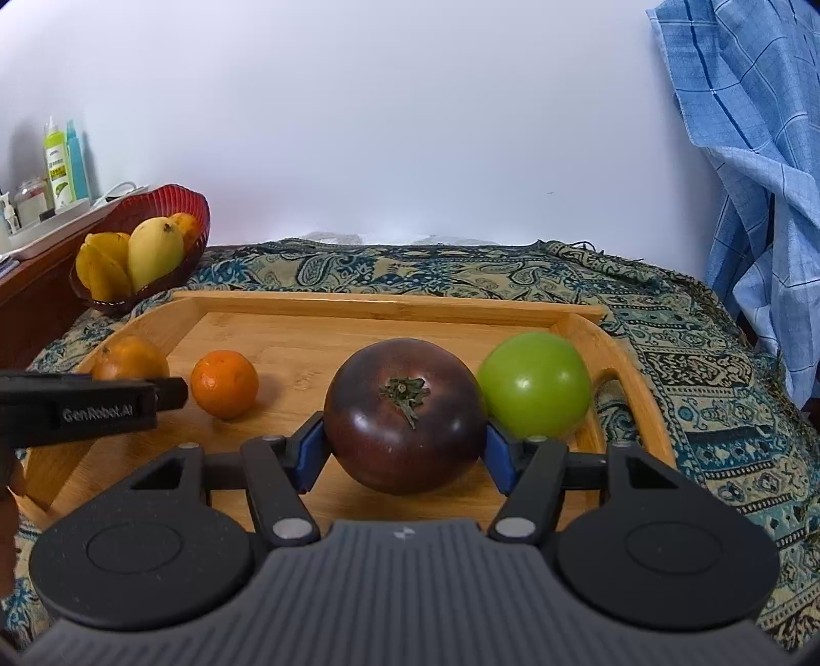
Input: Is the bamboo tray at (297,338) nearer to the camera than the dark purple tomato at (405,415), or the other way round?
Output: The dark purple tomato.
